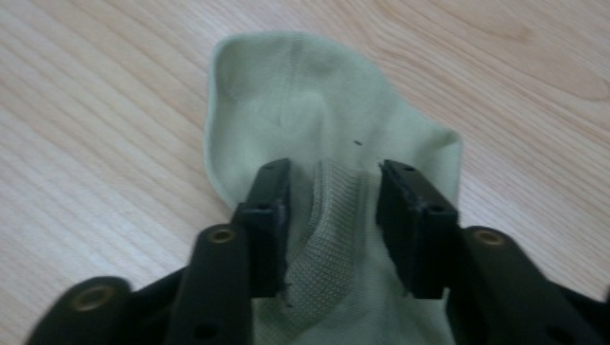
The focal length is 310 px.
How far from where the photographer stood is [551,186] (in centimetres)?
12.3

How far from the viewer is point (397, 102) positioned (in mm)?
110

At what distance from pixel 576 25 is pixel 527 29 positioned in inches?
0.94

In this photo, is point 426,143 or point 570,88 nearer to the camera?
point 426,143

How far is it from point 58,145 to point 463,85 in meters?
0.157

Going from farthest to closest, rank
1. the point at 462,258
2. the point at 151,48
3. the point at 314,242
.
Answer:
the point at 151,48 > the point at 314,242 > the point at 462,258

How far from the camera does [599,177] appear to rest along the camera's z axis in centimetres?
12.5

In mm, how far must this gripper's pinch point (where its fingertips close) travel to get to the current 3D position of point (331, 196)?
15

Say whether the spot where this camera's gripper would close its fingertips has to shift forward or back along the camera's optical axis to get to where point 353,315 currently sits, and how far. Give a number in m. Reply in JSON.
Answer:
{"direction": "back", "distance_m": 0.018}

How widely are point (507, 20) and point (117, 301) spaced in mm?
173

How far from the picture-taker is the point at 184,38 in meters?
0.123

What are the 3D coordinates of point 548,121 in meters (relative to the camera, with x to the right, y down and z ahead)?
(0.101, -0.021, 0.128)

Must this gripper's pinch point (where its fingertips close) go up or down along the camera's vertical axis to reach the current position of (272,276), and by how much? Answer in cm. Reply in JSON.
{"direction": "down", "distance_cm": 1.9}

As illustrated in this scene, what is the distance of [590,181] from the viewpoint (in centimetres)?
12.4

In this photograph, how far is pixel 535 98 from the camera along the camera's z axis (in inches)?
5.12

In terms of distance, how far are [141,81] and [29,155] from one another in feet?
0.152

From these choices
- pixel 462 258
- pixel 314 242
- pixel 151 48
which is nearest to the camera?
pixel 462 258

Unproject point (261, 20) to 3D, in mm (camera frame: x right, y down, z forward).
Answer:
(-17, -58, 119)

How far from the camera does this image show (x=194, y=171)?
4.43 inches

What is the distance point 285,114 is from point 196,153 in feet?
0.117

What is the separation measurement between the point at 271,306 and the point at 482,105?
11.2cm

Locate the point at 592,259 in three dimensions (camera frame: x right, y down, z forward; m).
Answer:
(0.109, 0.033, 0.118)

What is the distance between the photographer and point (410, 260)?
0.245 feet

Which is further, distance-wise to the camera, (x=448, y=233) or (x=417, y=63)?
(x=417, y=63)

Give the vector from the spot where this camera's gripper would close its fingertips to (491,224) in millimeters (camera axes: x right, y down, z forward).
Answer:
(62, 13, 5)

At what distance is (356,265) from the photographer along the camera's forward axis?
0.097 metres
